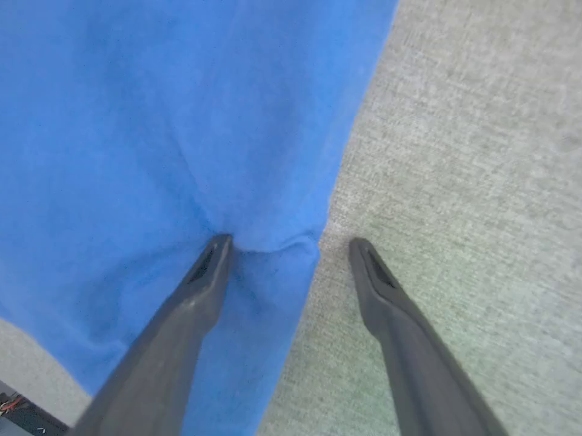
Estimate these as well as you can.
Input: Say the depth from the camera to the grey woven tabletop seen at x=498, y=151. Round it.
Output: 4 inches.
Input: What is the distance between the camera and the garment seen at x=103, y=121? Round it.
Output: 4 inches.
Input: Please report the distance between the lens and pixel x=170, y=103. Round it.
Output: 4 inches.
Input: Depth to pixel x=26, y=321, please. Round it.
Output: 4 inches.
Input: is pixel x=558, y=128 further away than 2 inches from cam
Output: Yep.
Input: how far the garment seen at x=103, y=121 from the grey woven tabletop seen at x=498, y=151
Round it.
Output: 5 inches.
